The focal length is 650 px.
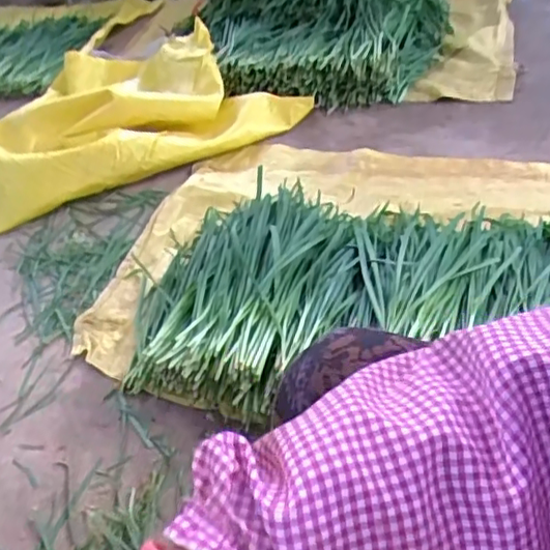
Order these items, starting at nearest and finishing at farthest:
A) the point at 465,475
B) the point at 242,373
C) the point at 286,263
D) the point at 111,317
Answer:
the point at 465,475, the point at 242,373, the point at 286,263, the point at 111,317

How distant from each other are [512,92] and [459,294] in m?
0.725

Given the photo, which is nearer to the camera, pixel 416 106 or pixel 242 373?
pixel 242 373

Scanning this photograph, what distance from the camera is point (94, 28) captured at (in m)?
1.620

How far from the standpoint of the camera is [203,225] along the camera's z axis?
3.449ft

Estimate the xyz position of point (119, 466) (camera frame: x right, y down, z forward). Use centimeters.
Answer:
(-19.0, 23.5, 80.8)

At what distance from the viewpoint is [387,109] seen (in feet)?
4.229

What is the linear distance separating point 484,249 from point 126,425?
0.521 meters

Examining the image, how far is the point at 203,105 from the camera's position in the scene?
4.159 ft

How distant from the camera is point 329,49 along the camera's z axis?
134.8 cm

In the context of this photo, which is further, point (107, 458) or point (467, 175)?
point (467, 175)

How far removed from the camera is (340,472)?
0.939 feet

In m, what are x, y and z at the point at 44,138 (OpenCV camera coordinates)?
(-0.442, -0.262, 1.245)

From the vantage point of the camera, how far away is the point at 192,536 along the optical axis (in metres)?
0.272

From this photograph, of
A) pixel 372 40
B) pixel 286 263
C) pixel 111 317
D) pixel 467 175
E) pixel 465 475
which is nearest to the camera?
pixel 465 475

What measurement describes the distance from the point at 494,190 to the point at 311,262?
38.3 centimetres

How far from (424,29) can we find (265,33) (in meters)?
0.367

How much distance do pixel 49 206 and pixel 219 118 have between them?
362mm

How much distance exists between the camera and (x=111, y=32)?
162.0cm

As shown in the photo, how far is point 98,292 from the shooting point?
103.8cm

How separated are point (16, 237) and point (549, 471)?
1072 millimetres

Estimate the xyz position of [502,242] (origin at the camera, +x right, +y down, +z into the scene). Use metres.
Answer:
(0.303, -0.043, 0.845)

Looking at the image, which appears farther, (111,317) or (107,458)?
(111,317)
